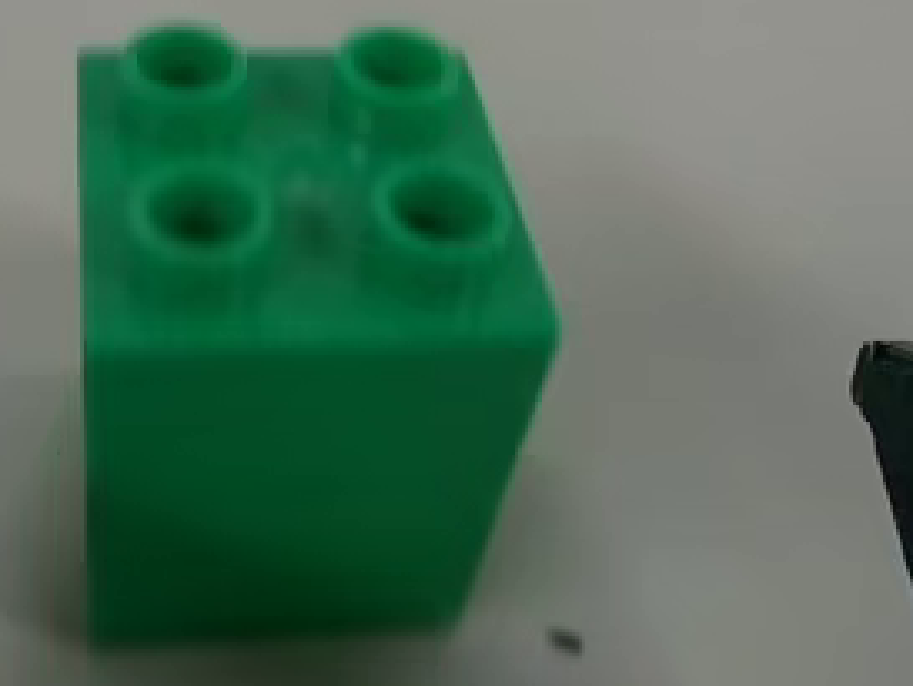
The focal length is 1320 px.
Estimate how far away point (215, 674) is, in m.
0.110
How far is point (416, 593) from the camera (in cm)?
11.1
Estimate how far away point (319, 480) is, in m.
0.099
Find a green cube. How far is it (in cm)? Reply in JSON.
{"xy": [316, 302], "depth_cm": 9.0}
